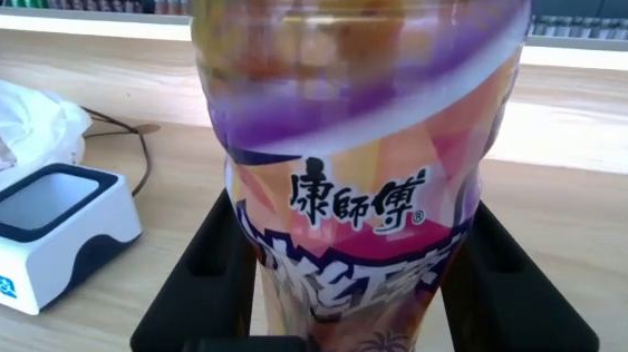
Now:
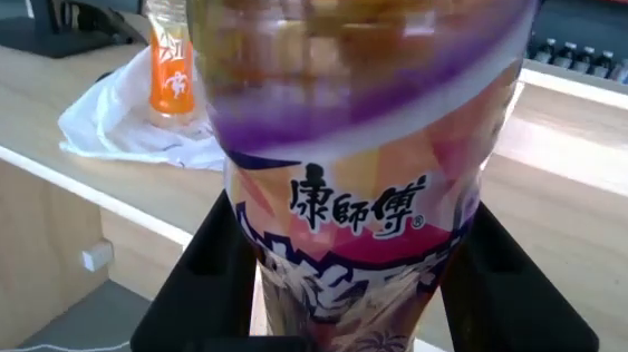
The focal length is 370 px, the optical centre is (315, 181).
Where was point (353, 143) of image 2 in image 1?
moved
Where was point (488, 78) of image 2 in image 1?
on the gripper
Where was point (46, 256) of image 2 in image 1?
out of view
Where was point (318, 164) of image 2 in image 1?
moved
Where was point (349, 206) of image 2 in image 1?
moved
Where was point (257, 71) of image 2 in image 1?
on the gripper
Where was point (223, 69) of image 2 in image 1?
on the gripper
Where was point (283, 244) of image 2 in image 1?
on the gripper
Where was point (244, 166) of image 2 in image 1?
on the gripper
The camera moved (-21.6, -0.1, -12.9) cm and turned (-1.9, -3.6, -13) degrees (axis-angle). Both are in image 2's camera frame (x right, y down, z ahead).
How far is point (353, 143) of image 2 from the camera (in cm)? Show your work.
In image 1: it moved, so can't triangulate
Depth by eye ≈ 6.4 cm
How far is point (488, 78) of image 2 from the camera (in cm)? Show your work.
In image 1: it moves with the camera, so can't triangulate
Depth by eye ≈ 6.4 cm
